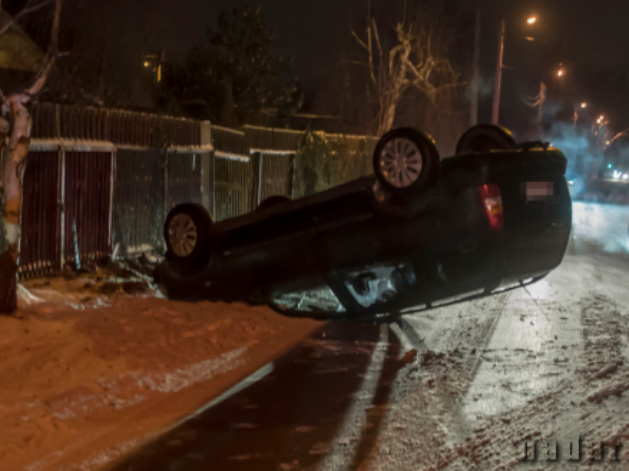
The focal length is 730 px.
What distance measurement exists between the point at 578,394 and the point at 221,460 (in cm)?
278

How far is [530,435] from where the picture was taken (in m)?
4.58

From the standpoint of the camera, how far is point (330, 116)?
29.2 m

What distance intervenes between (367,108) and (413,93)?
5.28 metres

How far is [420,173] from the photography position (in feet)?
21.1

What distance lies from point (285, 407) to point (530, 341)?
3.00 meters

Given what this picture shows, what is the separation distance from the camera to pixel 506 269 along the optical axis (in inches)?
256

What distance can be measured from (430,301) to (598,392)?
1.81m

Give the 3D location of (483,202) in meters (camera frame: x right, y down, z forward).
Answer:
(1.49, -0.29, 6.43)

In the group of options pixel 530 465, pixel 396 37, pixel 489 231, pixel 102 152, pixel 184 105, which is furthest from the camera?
pixel 396 37

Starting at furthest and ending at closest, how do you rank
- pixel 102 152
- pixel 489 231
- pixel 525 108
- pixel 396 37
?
pixel 525 108 > pixel 396 37 > pixel 102 152 > pixel 489 231

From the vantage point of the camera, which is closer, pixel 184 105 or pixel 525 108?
pixel 184 105

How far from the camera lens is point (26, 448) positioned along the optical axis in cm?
423

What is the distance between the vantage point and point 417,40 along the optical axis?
25.0m

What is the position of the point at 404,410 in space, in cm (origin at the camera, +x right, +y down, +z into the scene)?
(63, 122, 508)

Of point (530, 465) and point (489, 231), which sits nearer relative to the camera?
point (530, 465)

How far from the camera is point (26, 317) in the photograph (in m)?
6.69

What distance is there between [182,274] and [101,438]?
3.50 metres

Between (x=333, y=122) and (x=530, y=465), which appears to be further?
(x=333, y=122)

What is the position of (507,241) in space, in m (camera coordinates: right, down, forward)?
(1.73, 0.05, 6.51)

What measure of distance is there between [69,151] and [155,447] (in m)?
5.67

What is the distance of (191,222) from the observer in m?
7.88

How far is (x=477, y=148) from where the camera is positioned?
7.48 m
